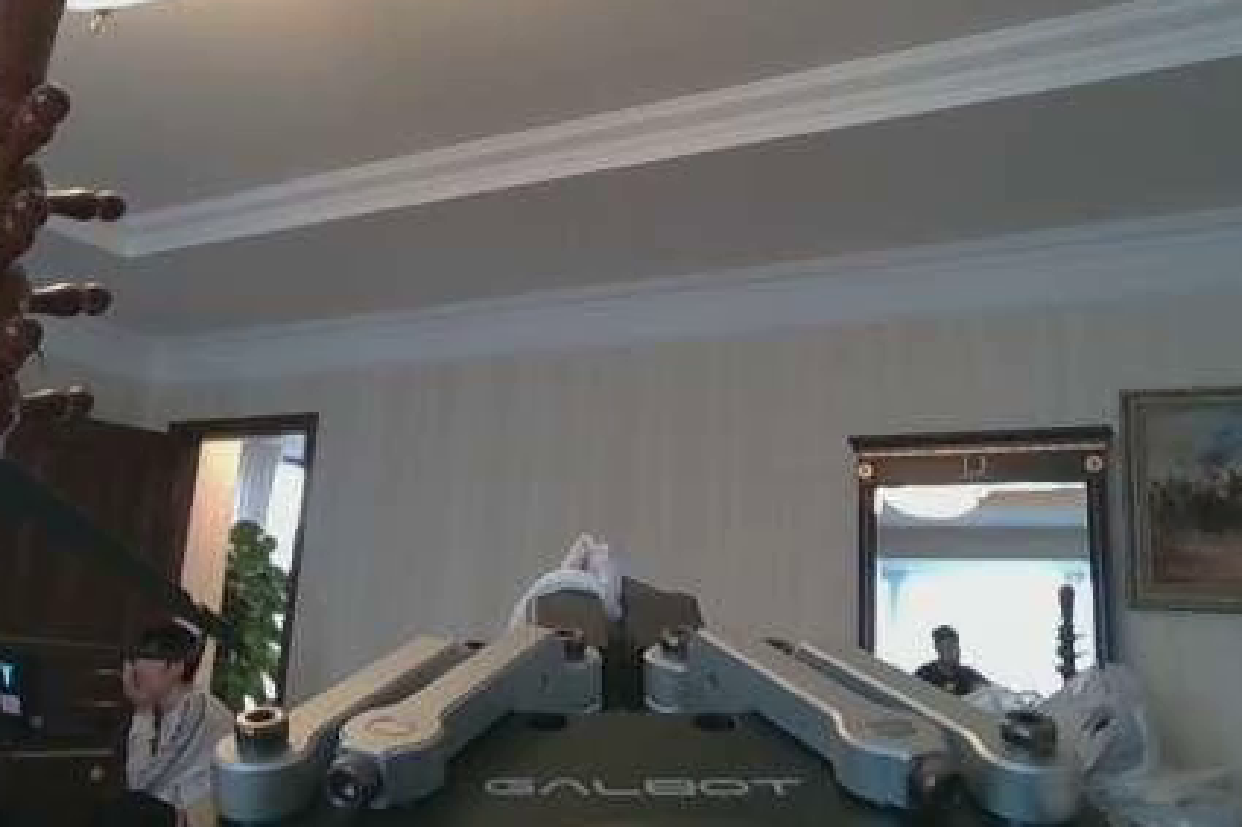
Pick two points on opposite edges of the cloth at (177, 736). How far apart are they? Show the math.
Real size ≈ 34.0 cm
Edge pixels: (155, 795), (196, 689)
Apparent size = sqrt((196 - 155)^2 + (795 - 689)^2) = 114 px
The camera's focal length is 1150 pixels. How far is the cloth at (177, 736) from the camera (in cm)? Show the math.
Distance = focal length * real size / apparent size = 1150 * 34.0 / 114 = 343.0 cm
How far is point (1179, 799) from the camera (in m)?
2.604
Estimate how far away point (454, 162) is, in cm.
349.9
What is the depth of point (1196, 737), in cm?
298.5
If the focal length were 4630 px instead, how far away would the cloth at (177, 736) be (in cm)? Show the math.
Distance = focal length * real size / apparent size = 4630 * 34.0 / 114 = 1380.9 cm
